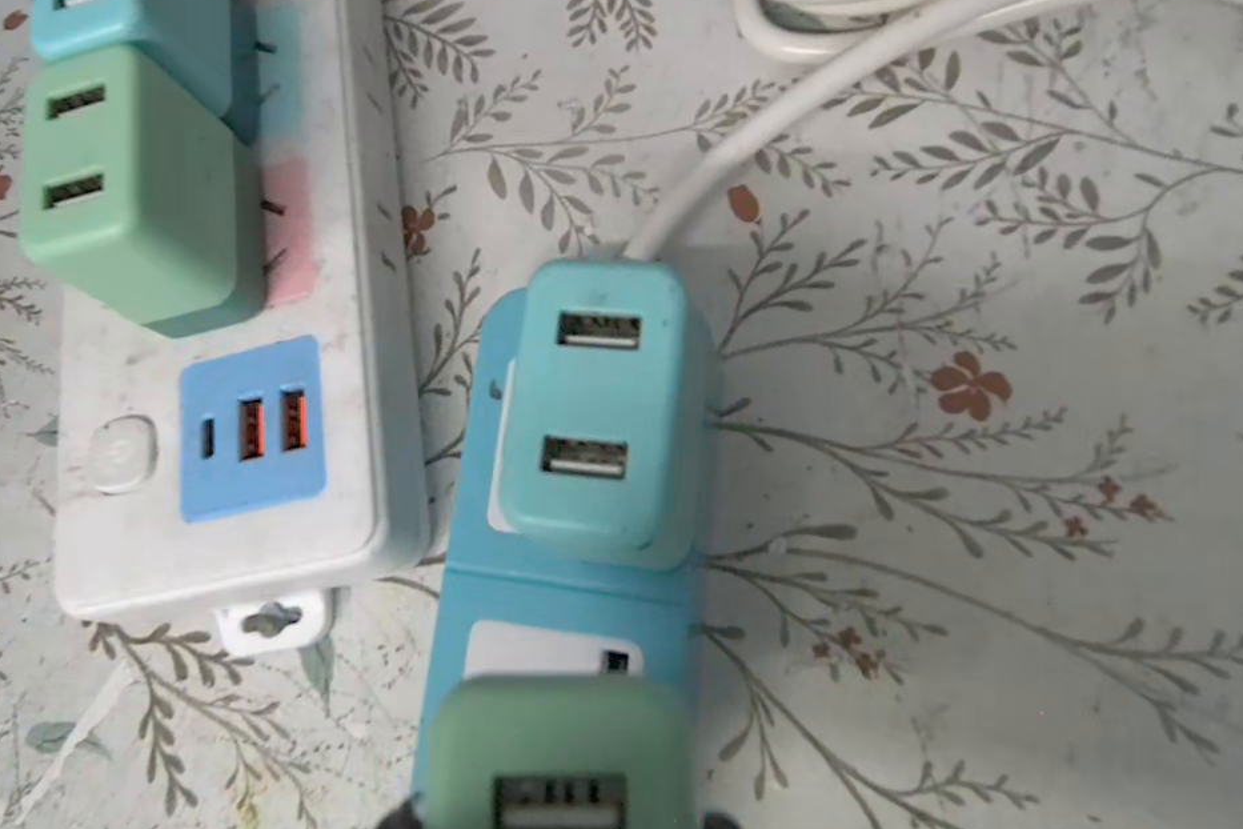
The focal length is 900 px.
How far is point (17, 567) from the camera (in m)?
0.233
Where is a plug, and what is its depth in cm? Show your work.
Position in the image: (614, 365)
Edge pixels: (593, 560), (622, 260)
Span in the image = sqrt((622 - 593)^2 + (560 - 260)^2) = 301 px
Physical span: about 4.2 cm
Distance from the camera = focal length * physical span / span in the image = 900 * 4.2 / 301 = 12.6 cm
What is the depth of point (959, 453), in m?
0.190
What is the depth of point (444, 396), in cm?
22.0
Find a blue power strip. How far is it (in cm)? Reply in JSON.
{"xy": [544, 611], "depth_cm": 17.0}
